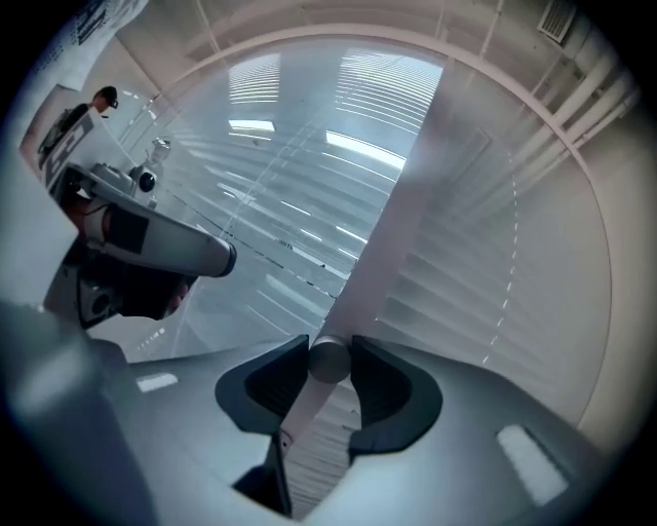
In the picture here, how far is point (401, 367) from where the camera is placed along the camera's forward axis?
56mm

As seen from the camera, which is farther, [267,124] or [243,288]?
[267,124]

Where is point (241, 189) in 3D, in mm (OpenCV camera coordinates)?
(-117, -94, 180)

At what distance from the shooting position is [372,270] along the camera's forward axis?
0.113 metres

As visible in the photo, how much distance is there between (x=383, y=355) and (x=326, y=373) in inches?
2.05

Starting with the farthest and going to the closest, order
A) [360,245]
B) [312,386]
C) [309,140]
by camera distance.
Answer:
1. [309,140]
2. [360,245]
3. [312,386]

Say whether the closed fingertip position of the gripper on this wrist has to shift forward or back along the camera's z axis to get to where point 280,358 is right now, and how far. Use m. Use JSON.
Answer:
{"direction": "back", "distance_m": 0.041}

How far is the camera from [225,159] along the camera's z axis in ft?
0.641

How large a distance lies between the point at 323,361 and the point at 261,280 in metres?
0.102

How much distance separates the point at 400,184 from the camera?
0.121 metres

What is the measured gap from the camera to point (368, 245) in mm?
116

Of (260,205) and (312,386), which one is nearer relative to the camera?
(312,386)

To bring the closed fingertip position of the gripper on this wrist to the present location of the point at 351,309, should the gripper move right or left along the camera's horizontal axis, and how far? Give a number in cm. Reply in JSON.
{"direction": "right", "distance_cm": 2.3}

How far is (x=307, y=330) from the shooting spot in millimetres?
141

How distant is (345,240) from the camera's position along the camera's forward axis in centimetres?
15.3

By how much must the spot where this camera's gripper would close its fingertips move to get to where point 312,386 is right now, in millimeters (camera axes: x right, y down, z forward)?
(-7, 48, -3)

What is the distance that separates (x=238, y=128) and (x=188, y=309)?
1.020 feet

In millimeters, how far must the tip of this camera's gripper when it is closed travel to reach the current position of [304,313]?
42

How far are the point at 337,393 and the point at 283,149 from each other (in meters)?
0.294

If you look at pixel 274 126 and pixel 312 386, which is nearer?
pixel 312 386

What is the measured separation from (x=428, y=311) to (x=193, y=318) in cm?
27.4

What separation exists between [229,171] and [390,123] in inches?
9.94

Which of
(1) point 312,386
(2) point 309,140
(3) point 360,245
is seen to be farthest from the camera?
(2) point 309,140

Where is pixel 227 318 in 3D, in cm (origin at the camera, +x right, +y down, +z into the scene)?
(-11.6, 6.6, 15.1)

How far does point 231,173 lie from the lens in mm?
188

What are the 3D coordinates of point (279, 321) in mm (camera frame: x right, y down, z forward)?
(-50, 61, 146)

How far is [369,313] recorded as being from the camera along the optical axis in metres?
0.108
